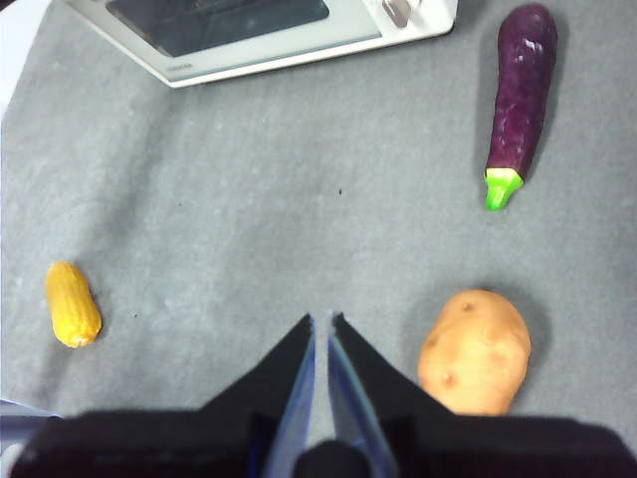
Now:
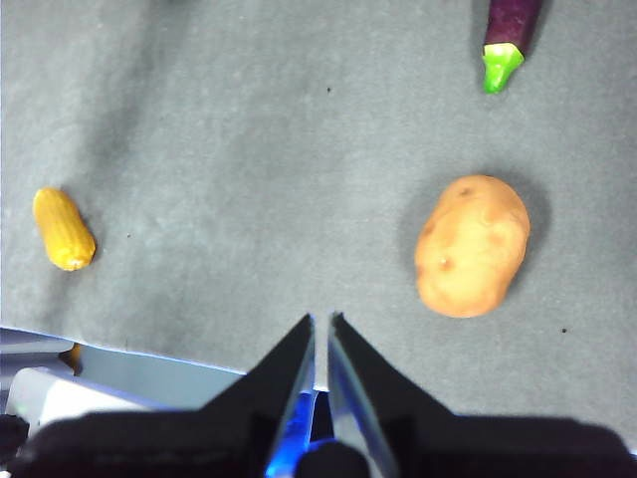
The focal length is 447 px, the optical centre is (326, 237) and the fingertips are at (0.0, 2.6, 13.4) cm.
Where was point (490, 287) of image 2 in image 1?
[491, 407]
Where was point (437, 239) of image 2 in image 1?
[440, 353]
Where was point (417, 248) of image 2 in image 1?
[421, 359]
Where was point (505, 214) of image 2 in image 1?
[506, 334]
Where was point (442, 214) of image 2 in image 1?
[445, 328]
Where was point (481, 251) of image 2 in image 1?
[483, 370]
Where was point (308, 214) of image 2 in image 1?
[313, 309]
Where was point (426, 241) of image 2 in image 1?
[429, 353]
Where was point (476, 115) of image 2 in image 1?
[478, 228]
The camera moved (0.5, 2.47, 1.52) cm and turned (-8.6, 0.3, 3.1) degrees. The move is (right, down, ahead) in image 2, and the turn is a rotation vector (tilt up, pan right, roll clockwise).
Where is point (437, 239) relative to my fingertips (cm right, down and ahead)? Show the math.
Match in image 1: (440, 353)
Lens distortion: small
Without the rotation = (440, 353) rotated by (8.6, -0.3, -3.1) degrees = (439, 277)
Disparity in y = 277 - 239 = 38 px
Pixels from centre = 277 - 237 = 40 px
Depth = (focal length * move down - pixels from centre * move ahead) / disparity = (447 * 2.47 - 40 * 1.52) / 38 = (1104.09 - 60.8) / 38 = 1043.29 / 38 = 27.5 cm
Right of the camera = (x - centre x) * depth / focal length = (437 - 326) * 27.5 / 447 = 6.8 cm
Down from the camera = (y - centre y) * depth / focal length = (239 - 237) * 27.5 / 447 = 0.1 cm
Offset = (right, down, depth) - fingertips = (6.8, 0.1, 27.5) - (0.0, 2.6, 13.4) = (6.8, -2.5, 14.1) cm
Between the fingers? no
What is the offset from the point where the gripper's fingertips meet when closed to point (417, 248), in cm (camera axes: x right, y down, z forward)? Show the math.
Match in image 1: (421, 359)
Lens distortion: small
Without the rotation = (421, 359) rotated by (8.6, -0.3, -3.1) degrees = (420, 284)
Disparity in y = 284 - 248 = 36 px
Pixels from centre = 284 - 237 = 47 px
Depth = (focal length * move down - pixels from centre * move ahead) / disparity = (447 * 2.47 - 47 * 1.52) / 36 = (1104.09 - 71.44) / 36 = 1032.65 / 36 = 28.7 cm
Right of the camera = (x - centre x) * depth / focal length = (417 - 326) * 28.7 / 447 = 5.8 cm
Down from the camera = (y - centre y) * depth / focal length = (248 - 237) * 28.7 / 447 = 0.7 cm
Offset = (right, down, depth) - fingertips = (5.8, 0.7, 28.7) - (0.0, 2.6, 13.4) = (5.8, -1.9, 15.3) cm
Between the fingers? no
